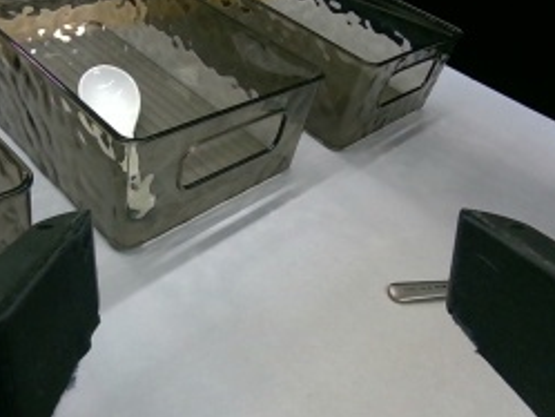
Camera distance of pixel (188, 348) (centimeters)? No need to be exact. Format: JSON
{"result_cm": 23}

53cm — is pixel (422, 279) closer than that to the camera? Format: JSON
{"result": true}

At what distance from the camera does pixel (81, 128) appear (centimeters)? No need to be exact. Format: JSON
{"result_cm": 23}

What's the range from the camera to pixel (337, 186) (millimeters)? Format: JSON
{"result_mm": 355}

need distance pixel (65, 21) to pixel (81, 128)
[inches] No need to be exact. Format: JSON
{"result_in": 10}

